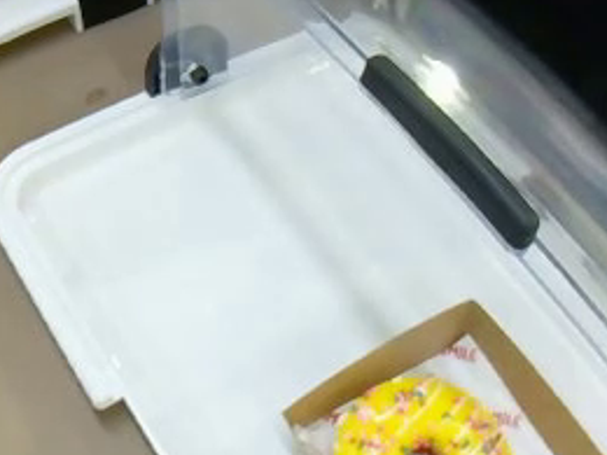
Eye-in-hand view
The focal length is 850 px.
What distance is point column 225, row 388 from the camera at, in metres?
0.446 metres
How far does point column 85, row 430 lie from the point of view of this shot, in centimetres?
43.0 centimetres
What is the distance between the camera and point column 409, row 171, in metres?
0.544 metres
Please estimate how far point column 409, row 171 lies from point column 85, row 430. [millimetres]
260 millimetres
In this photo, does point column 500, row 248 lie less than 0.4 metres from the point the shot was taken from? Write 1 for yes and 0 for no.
0
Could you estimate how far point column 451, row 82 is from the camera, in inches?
13.3 inches
